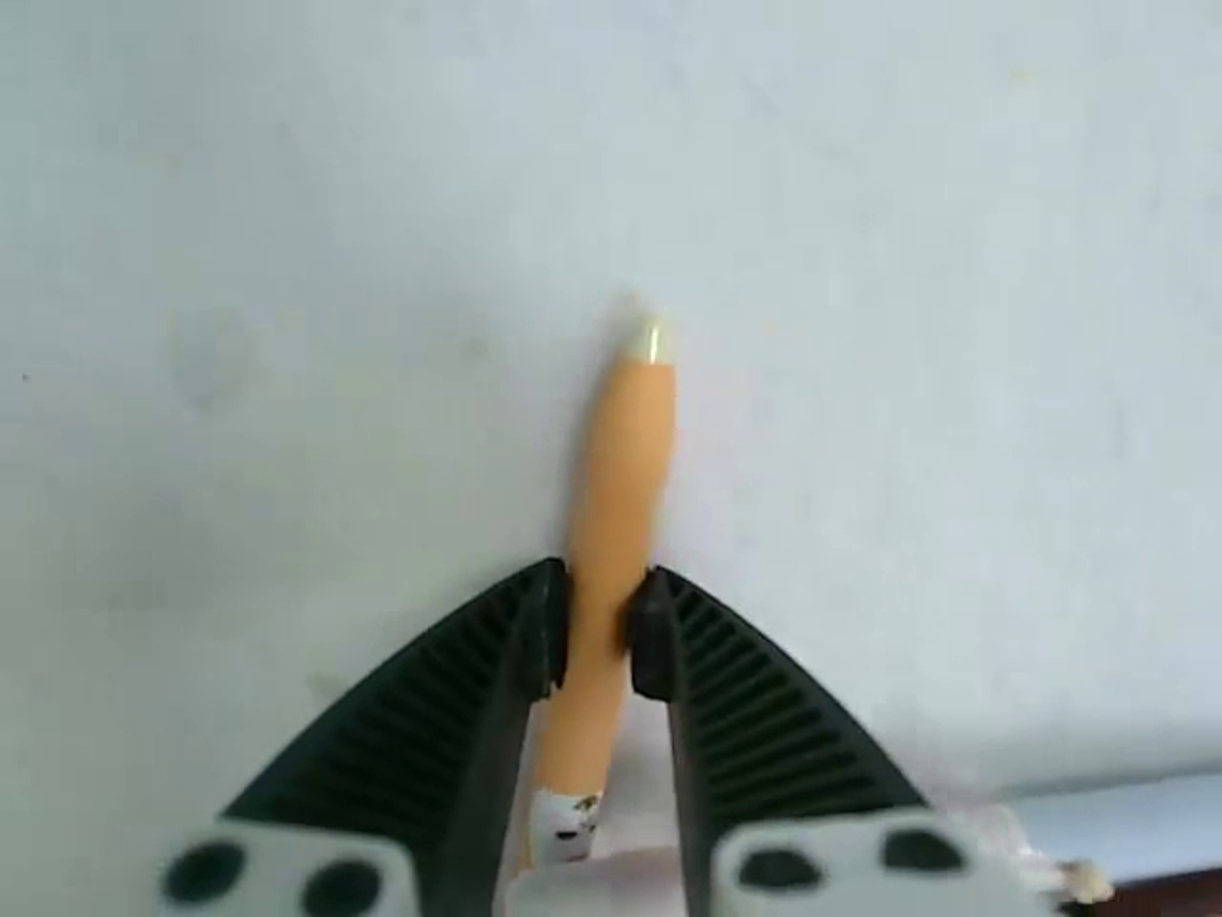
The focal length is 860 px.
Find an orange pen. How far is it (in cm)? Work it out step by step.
Location: (621, 478)
Opposite edges: (554, 858), (650, 320)
Size in the image = √((650 − 554)² + (858 − 320)²) = 546 px
Real size ≈ 8.4 cm
Depth = focal length × real size ÷ size in the image = 860 × 8.4 ÷ 546 = 13.2 cm
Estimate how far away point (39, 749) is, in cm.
14.2
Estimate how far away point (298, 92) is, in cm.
11.6
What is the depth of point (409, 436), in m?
0.127
